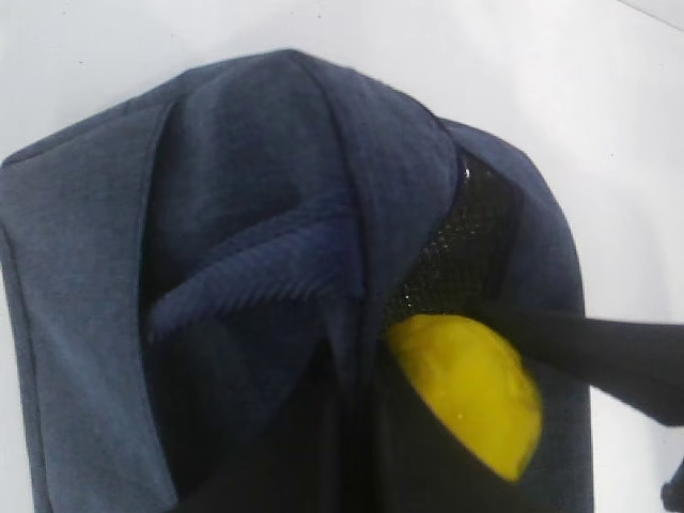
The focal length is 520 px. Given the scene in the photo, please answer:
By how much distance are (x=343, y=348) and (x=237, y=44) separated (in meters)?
0.259

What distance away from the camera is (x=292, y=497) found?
63 millimetres

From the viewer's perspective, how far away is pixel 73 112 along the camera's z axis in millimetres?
268

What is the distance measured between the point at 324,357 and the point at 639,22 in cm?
57.2

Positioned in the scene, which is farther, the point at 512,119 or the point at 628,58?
the point at 628,58

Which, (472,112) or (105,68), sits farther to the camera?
(472,112)

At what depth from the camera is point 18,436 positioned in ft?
0.815

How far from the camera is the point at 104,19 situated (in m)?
0.278

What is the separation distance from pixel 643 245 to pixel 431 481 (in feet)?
1.688

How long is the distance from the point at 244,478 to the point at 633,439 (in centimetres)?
50.3

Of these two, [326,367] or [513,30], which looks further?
[513,30]

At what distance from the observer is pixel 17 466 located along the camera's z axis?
24.7 centimetres

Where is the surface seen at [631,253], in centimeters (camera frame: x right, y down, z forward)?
(26.8, 1.4, 49.1)

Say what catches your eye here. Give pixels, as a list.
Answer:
- lemon (470,390)

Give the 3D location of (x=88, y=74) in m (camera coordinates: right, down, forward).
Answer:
(-0.130, -0.085, 0.273)

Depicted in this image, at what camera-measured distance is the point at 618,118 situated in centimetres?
49.9

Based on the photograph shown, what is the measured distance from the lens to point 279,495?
6.4 centimetres

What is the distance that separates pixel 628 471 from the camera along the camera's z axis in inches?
18.18
